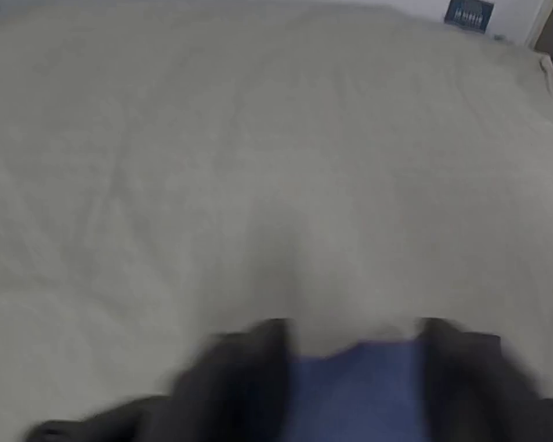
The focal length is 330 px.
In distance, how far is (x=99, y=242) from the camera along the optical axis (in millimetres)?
303

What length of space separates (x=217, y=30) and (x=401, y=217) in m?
0.54

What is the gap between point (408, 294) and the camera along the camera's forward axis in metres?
0.29

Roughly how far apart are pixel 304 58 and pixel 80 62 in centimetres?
42.5

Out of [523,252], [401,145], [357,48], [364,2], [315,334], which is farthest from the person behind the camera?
[364,2]

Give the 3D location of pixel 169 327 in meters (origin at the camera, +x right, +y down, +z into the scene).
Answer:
(-0.092, 0.088, 0.262)

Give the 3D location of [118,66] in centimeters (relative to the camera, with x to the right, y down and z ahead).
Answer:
(-28.6, -24.9, 49.5)

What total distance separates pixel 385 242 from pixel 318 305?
0.10m

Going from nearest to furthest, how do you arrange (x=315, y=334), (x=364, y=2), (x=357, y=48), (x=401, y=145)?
(x=315, y=334)
(x=401, y=145)
(x=357, y=48)
(x=364, y=2)

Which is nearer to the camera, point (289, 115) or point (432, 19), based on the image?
point (289, 115)

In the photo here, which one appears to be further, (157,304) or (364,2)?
(364,2)

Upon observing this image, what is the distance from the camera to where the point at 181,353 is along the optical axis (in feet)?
0.82

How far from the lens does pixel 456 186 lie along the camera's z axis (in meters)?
0.37

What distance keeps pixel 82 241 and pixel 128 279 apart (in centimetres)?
7.1

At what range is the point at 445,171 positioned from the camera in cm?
38.6

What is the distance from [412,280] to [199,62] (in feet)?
1.54

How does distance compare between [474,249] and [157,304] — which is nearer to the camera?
[157,304]

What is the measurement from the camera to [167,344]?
0.25m

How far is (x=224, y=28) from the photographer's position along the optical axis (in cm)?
61.1

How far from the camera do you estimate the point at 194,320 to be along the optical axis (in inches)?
10.54

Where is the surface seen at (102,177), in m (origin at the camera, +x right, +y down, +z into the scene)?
(-0.202, -0.043, 0.351)

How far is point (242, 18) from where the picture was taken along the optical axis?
0.65 metres

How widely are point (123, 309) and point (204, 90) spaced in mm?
326
